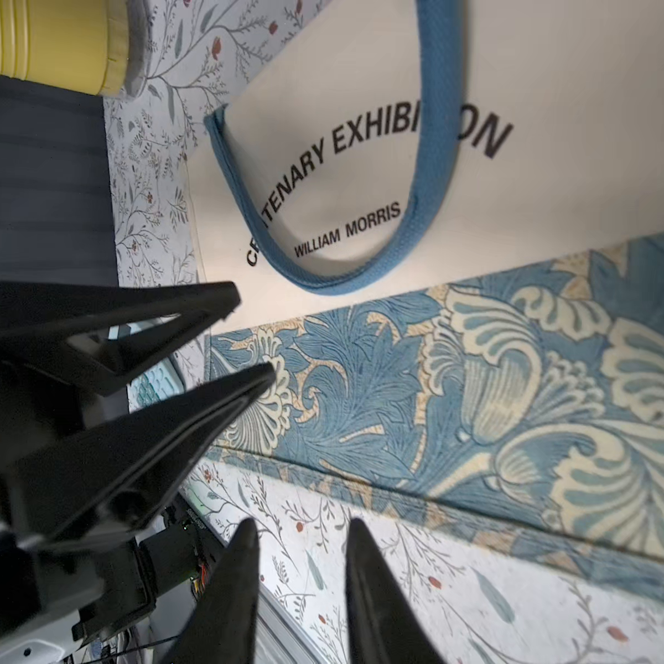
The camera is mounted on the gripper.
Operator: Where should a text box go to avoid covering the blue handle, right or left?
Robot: Left.
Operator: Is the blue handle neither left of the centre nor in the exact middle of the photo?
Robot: Yes.
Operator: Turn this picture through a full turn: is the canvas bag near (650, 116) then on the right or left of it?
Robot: Right.
